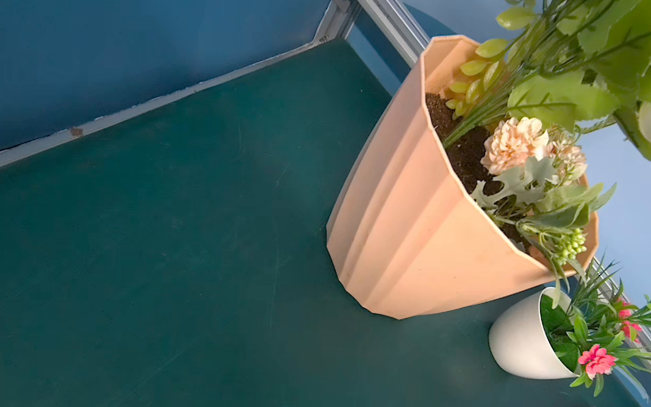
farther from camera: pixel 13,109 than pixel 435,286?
Yes
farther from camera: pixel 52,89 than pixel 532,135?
Yes
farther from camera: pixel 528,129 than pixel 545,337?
No
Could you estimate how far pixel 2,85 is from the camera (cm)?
Approximately 28.4 cm
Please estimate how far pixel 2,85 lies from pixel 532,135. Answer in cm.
Approximately 37.3 cm
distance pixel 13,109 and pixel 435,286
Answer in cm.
Approximately 34.6 cm
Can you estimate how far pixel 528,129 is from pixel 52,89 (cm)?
Approximately 36.2 cm
